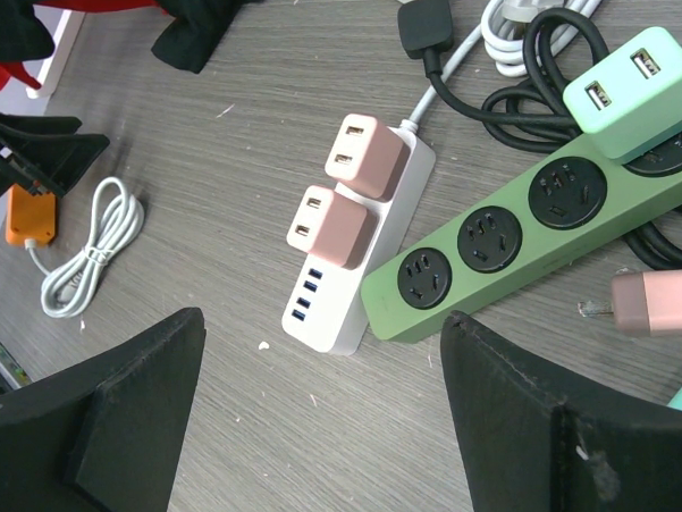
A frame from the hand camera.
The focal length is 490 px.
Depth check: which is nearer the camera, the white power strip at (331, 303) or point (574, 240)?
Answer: Point (574, 240)
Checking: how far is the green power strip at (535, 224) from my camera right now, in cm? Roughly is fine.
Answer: Approx. 25 cm
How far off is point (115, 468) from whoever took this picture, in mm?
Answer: Approx. 88 mm
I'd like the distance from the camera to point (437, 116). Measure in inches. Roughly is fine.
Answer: Approx. 14 in
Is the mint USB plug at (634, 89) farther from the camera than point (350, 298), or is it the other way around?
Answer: Point (350, 298)
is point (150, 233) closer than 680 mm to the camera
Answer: Yep
